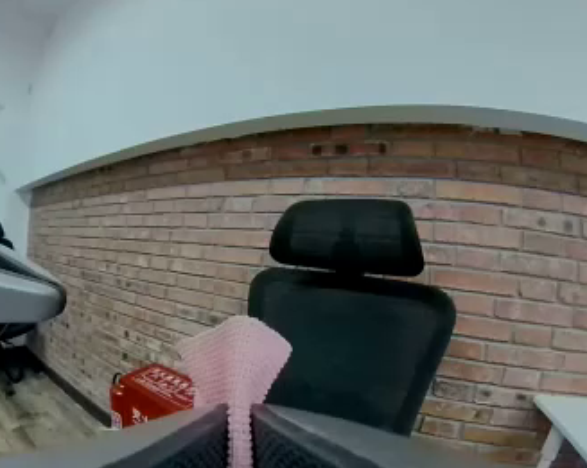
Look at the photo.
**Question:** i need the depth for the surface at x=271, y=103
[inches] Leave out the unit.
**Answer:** 32.9

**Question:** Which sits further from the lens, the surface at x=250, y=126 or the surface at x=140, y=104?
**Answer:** surface at x=140, y=104

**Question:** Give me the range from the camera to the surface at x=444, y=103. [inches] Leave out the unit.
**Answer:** 26.6

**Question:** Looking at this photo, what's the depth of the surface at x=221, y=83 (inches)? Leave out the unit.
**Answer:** 35.8

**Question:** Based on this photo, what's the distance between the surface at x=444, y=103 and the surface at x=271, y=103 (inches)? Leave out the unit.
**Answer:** 19.5

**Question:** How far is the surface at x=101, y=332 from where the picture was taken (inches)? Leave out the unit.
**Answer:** 47.7

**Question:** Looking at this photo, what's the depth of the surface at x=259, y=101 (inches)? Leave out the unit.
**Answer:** 33.5

